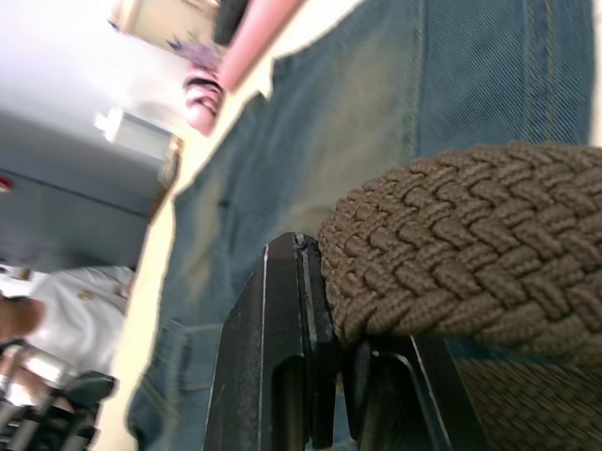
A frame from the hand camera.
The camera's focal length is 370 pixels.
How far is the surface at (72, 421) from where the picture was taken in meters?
0.273 m
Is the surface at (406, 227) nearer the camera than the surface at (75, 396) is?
Yep
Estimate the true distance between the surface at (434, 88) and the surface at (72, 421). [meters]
0.334 m
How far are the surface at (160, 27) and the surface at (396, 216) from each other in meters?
0.624 m
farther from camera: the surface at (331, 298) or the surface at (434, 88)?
The surface at (434, 88)
